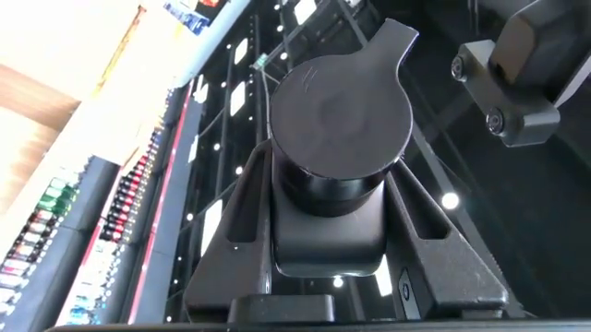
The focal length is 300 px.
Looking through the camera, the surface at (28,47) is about 724 mm away.
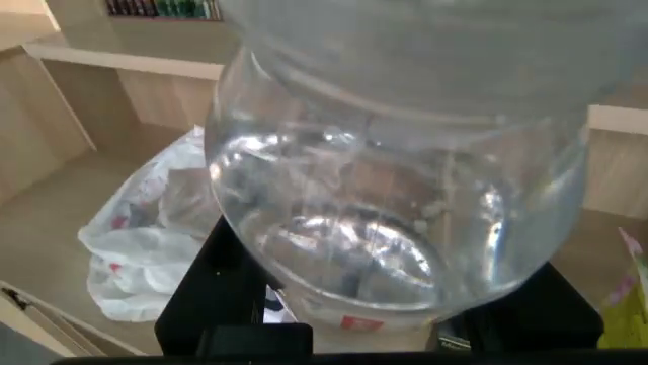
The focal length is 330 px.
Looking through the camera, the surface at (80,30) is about 756 mm away.
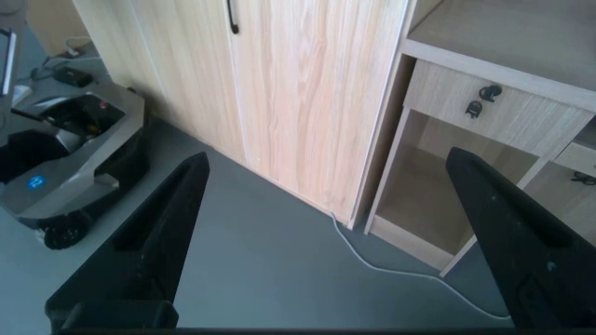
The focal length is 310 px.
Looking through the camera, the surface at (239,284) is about 949 mm away.
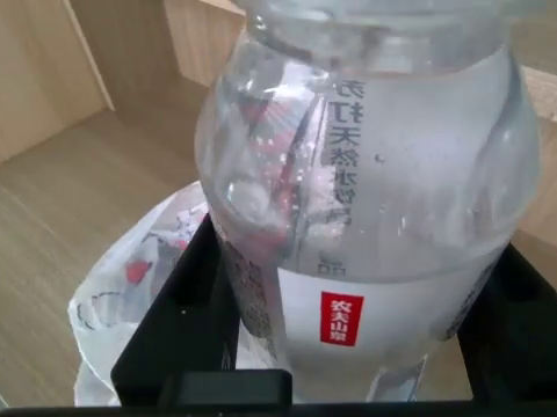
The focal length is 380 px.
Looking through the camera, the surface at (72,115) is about 614 mm away.
